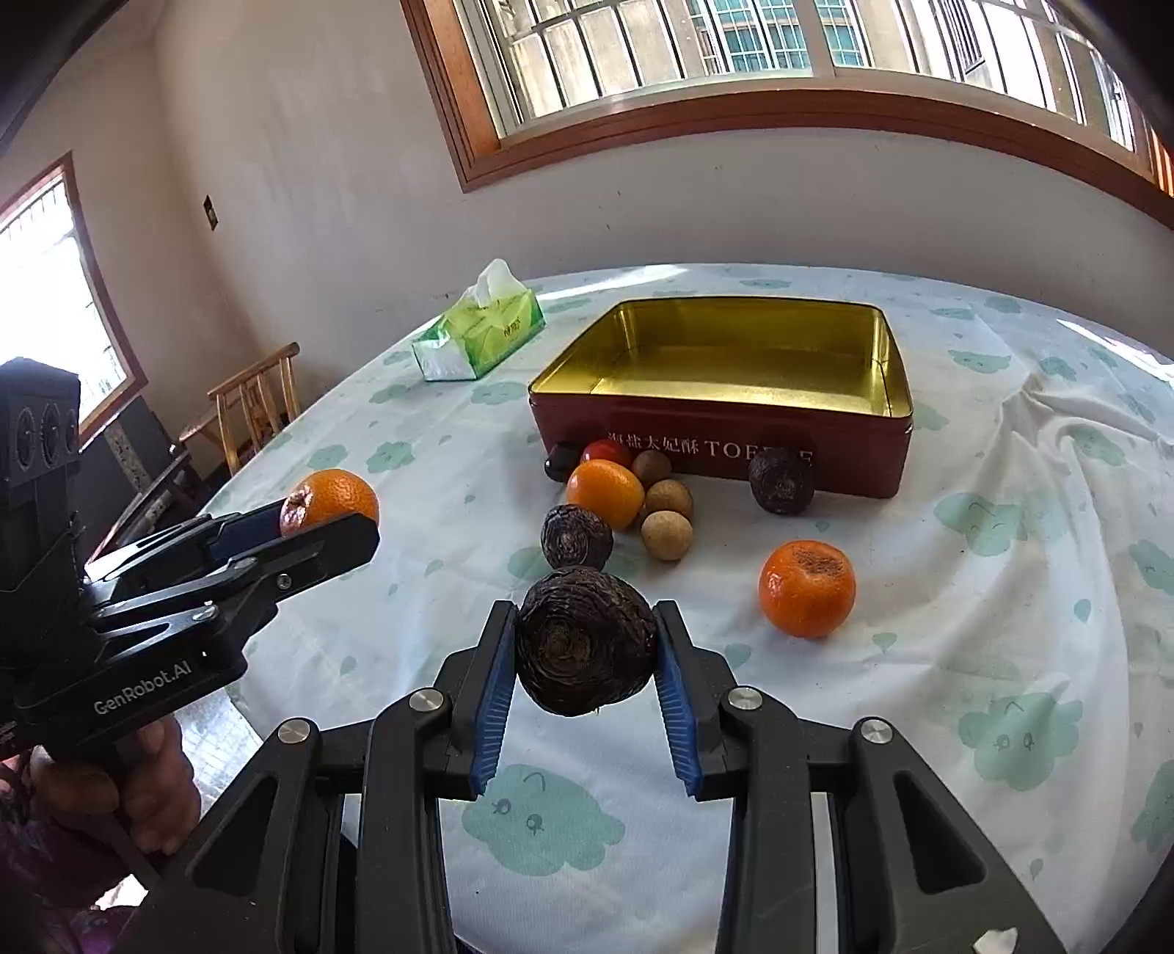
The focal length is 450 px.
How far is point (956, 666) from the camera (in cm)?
13.0
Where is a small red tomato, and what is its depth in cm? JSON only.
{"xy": [605, 448], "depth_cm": 25.9}
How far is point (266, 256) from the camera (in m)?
1.373
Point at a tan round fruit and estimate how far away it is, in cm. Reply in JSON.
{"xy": [666, 534], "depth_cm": 21.0}
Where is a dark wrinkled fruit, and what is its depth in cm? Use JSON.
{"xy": [585, 643], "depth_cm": 10.1}
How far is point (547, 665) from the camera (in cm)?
10.2
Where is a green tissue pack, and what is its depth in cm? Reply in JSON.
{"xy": [495, 316], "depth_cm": 46.1}
